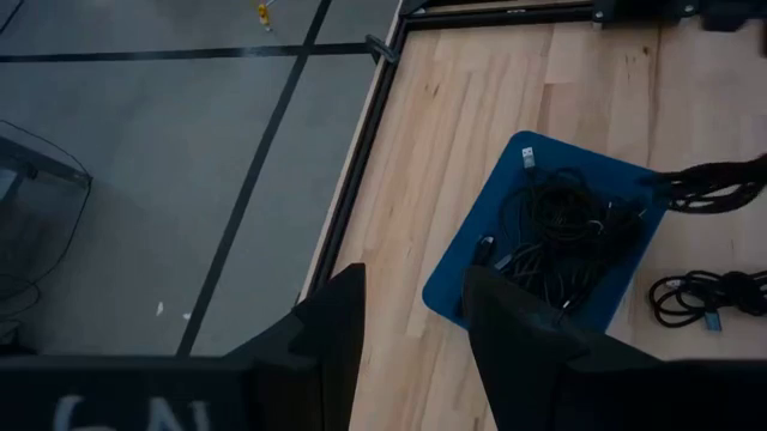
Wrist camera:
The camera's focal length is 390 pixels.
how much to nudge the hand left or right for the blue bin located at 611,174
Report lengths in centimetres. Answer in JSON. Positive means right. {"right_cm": 25.6}
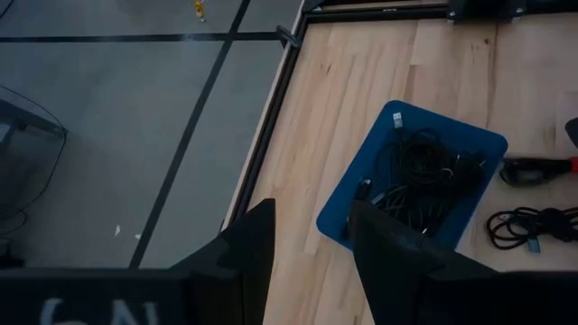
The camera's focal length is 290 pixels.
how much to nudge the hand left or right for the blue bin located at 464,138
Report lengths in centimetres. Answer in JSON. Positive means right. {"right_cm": 26.4}
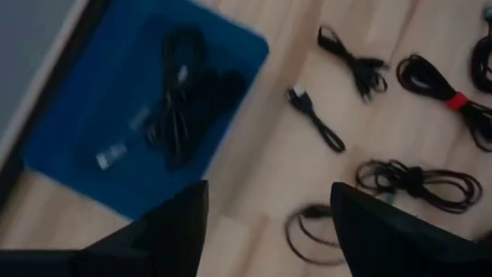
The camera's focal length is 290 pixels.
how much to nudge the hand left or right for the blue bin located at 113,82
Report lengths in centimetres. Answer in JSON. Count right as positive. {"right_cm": -19.2}
